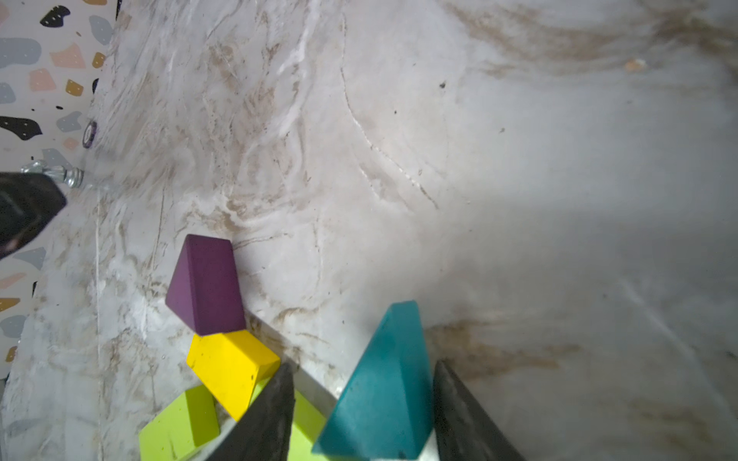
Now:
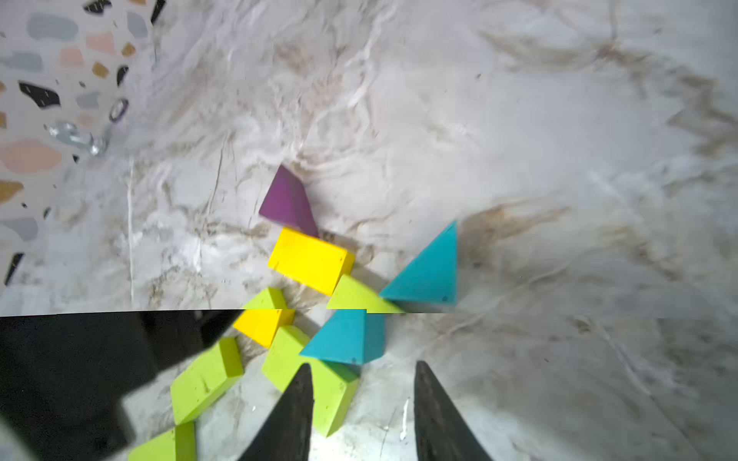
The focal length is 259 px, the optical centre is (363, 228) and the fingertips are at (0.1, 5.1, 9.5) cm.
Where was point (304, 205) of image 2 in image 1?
[230, 278]
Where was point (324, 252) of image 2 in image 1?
[236, 363]
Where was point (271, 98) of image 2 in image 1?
[206, 121]
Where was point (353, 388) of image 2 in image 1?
out of view
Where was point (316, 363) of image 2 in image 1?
out of view
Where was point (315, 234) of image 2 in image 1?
[240, 321]
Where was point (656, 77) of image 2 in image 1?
out of view
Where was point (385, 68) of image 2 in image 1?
[321, 76]
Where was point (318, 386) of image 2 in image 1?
out of view
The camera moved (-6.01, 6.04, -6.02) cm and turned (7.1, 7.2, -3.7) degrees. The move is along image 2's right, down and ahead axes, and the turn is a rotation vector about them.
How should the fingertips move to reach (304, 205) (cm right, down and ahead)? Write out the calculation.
In image 1: (230, 278)
Lens distortion: small
With the camera's turn undone = (230, 278) rotated by (-7.1, -7.2, 3.7) degrees = (176, 307)
Shift in x = 176 - 304 = -128 px
Pixels from centre = 176 - 363 = -187 px
Depth = (focal length * move right - pixels from centre * move ahead) / shift = (259 * (-6.01) - (-187) * (-6.02)) / (-128) = (-1556.59 - 1125.74) / (-128) = -2682.33 / (-128) = 21.0 cm
Right of the camera = (x - centre x) * depth / focal length = (304 - 363) * 21.0 / 259 = -4.8 cm
Down from the camera = (y - centre y) * depth / focal length = (205 - 228) * 21.0 / 259 = -1.9 cm
Offset = (right, down, depth) - fingertips = (-4.8, -1.9, 21.0) - (0.1, 5.1, 9.5) = (-4.9, -7.0, 11.5) cm
If I closed now, would that point be between the fingertips? no
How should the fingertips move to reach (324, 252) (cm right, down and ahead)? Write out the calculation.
In image 1: (236, 363)
Lens distortion: small
With the camera's turn undone = (236, 363) rotated by (-7.1, -7.2, 3.7) degrees = (169, 409)
Shift in y = 409 - 252 = 157 px
Pixels from centre = 409 - 228 = 181 px
Depth = (focal length * move down - pixels from centre * move ahead) / shift = (259 * 6.04 - 181 * (-6.02)) / 157 = (1564.36 - (-1089.62)) / 157 = 2653.98 / 157 = 16.9 cm
Right of the camera = (x - centre x) * depth / focal length = (324 - 363) * 16.9 / 259 = -2.5 cm
Down from the camera = (y - centre y) * depth / focal length = (252 - 228) * 16.9 / 259 = 1.6 cm
Offset = (right, down, depth) - fingertips = (-2.5, 1.6, 16.9) - (0.1, 5.1, 9.5) = (-2.6, -3.5, 7.4) cm
If I closed now, would that point be between the fingertips? no
